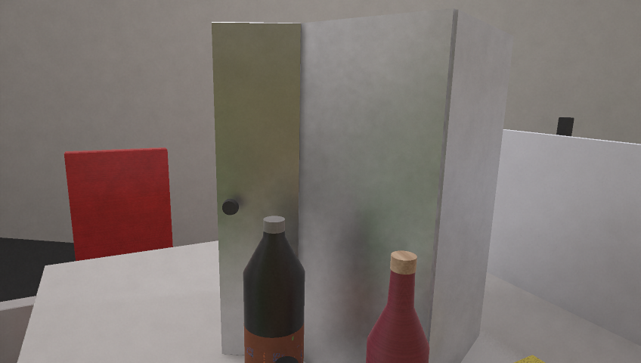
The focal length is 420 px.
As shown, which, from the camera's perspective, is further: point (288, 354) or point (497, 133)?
point (497, 133)

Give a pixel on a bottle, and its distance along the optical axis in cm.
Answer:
(274,298), 55.9 cm

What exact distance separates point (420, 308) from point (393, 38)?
381 mm

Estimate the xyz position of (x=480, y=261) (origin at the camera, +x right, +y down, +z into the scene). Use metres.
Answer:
(0.299, 0.149, 0.780)

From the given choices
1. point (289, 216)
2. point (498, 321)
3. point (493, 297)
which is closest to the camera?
point (289, 216)

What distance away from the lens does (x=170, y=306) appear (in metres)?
0.948

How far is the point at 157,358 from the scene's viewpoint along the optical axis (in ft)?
2.517

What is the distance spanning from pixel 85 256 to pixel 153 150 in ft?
1.714

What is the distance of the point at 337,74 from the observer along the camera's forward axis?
0.625 meters

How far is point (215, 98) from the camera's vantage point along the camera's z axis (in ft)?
2.227

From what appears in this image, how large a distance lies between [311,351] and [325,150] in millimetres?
366

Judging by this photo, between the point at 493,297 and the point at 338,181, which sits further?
the point at 493,297

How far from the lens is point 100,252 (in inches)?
69.88

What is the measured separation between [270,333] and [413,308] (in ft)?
0.662

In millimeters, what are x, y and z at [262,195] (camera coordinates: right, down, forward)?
(-98, 24, 708)

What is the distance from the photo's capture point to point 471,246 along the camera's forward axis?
0.715m

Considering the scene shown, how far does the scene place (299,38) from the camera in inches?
25.60

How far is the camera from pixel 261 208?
713 millimetres
